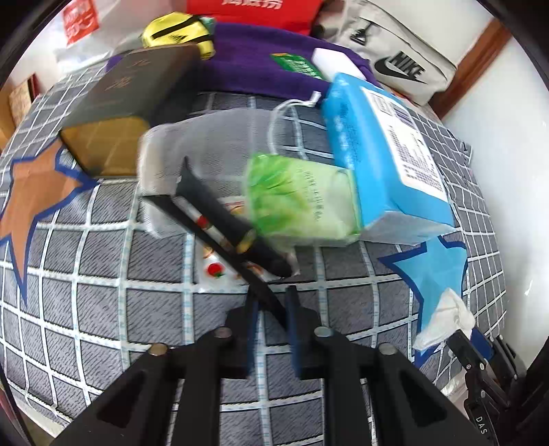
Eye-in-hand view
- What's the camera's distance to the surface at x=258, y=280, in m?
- 0.119 m
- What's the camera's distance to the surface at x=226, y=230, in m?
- 0.112 m
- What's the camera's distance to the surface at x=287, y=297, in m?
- 0.111 m
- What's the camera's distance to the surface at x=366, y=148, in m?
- 0.123 m
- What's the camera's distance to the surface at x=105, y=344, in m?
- 0.090 m
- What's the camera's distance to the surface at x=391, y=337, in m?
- 0.136 m
